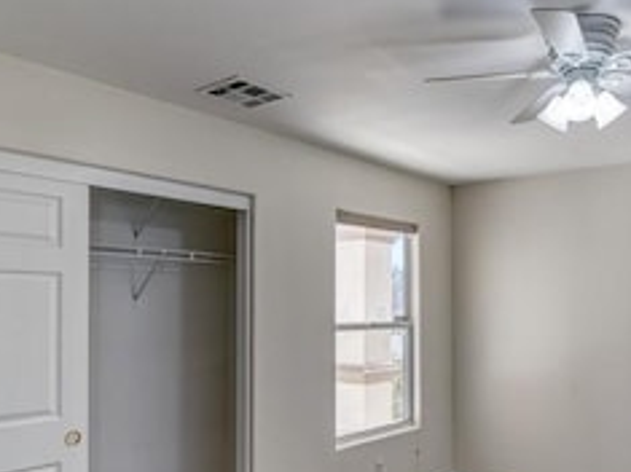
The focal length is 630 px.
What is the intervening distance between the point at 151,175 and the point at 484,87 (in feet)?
5.43

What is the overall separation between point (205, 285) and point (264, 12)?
239 cm

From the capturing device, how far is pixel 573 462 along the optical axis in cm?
421

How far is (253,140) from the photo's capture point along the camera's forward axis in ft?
12.4

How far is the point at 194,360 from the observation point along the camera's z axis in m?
4.26

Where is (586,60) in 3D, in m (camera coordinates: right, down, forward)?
(0.97, -0.61, 2.15)

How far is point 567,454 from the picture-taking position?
13.9ft

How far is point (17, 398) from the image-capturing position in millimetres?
2827

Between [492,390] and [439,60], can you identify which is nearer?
[439,60]

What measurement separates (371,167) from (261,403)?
1813 mm

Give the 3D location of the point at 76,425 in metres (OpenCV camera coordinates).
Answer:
(-1.02, 0.87, 2.99)

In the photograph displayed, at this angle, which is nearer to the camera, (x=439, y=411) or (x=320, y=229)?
(x=320, y=229)

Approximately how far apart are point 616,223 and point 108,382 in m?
3.43

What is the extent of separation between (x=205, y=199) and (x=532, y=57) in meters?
1.87

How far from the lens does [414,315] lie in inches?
191

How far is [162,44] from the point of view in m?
2.67

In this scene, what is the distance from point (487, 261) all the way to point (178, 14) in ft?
10.7

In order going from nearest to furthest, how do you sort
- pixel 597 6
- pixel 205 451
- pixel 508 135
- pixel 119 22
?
pixel 597 6
pixel 119 22
pixel 508 135
pixel 205 451

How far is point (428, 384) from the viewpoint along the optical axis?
4838mm

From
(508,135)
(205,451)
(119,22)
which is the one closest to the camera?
(119,22)

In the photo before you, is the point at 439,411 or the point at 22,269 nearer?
the point at 22,269

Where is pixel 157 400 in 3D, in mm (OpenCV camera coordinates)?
(-920, 1051, 4054)

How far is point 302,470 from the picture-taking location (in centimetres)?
383
